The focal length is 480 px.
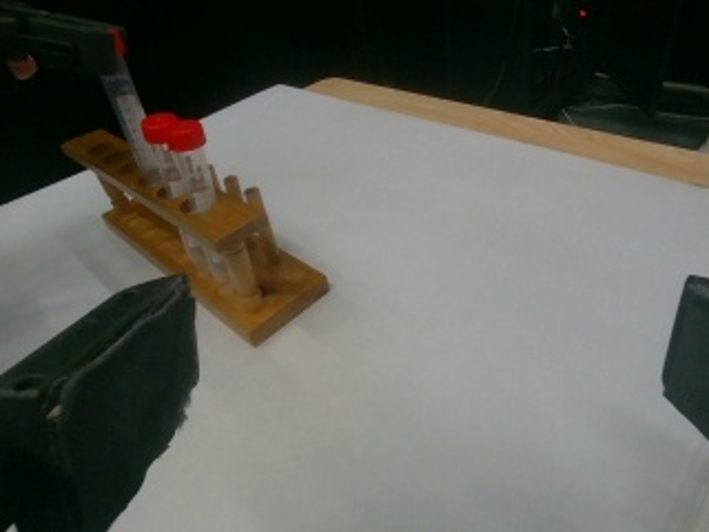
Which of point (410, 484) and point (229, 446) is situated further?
point (229, 446)

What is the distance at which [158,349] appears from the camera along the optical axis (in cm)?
7.4

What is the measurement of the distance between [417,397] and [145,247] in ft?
0.848

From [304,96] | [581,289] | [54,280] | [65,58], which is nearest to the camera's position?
[65,58]

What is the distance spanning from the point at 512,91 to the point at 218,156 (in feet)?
4.408

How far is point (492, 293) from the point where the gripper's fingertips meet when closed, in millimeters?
219

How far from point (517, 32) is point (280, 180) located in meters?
1.318

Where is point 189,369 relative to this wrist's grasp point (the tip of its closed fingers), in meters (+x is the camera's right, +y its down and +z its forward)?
(-0.043, 0.011, -0.028)

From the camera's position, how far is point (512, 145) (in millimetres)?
466

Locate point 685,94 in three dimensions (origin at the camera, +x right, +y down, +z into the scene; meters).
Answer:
(1.321, -0.686, 1.838)

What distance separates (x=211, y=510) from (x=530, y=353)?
0.187m

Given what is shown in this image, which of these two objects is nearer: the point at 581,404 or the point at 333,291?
the point at 581,404

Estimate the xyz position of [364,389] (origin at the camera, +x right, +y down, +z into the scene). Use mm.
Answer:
(6, 70, 274)

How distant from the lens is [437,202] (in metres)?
0.409

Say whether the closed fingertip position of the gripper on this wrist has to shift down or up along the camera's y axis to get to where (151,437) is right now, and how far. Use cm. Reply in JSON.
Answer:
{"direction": "down", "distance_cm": 1.9}

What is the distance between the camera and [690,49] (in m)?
1.749

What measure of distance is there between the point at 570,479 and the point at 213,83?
4.275ft

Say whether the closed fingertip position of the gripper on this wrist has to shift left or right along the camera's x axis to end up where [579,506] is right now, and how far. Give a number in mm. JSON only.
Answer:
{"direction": "right", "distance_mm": 84}

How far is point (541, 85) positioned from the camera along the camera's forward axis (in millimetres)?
1743

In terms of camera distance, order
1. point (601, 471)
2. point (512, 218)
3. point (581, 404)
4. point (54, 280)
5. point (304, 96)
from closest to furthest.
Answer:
point (601, 471), point (581, 404), point (512, 218), point (54, 280), point (304, 96)

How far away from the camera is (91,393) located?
60mm

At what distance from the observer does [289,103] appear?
644 mm

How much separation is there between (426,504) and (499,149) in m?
0.348

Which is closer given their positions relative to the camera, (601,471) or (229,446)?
(601,471)

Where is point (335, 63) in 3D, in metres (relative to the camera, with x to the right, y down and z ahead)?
(-0.063, -0.700, 1.663)

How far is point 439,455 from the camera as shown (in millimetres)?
236

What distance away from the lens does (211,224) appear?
27.4 centimetres
